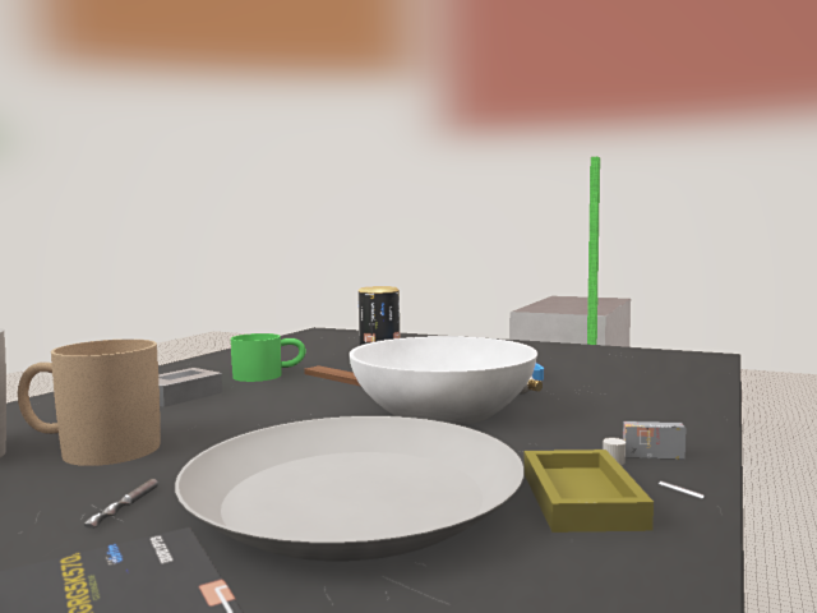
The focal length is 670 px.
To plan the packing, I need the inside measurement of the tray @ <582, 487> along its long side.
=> roughly 9.6 centimetres
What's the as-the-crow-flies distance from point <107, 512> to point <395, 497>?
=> roughly 21.8 centimetres
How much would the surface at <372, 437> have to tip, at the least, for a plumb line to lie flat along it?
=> roughly 51°
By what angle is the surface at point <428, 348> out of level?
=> roughly 75°
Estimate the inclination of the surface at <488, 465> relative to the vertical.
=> roughly 51°
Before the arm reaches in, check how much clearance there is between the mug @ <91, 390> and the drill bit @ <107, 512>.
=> roughly 8.1 centimetres
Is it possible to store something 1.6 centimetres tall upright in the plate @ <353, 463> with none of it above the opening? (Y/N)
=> Y
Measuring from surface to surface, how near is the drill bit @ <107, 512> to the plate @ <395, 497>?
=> roughly 4.5 centimetres
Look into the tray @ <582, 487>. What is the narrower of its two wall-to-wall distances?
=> roughly 5.5 centimetres
